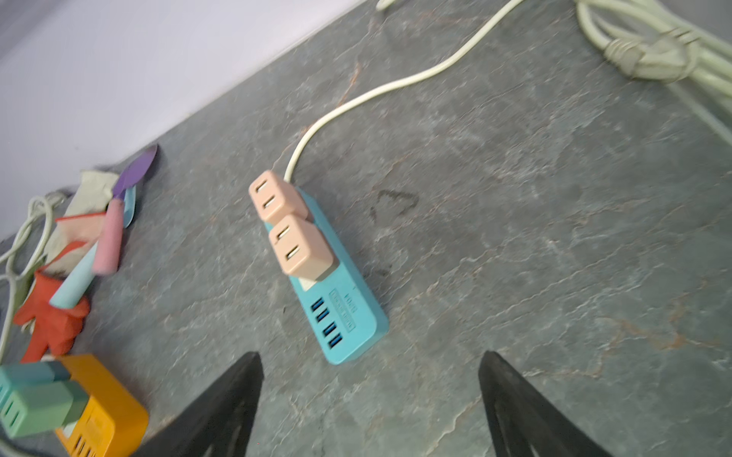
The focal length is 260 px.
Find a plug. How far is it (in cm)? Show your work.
Location: (298, 242)
Opposite edges: (283, 217), (317, 279)
Span in the image = √((317 - 283)² + (279 - 217)²) = 71 px
Real span ≈ 5.2 cm
Distance from the camera = focal length · real span / span in the image = 260 · 5.2 / 71 = 19.0 cm
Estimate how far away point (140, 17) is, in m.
0.341
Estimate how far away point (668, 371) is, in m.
0.155
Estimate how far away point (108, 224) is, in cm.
37.0
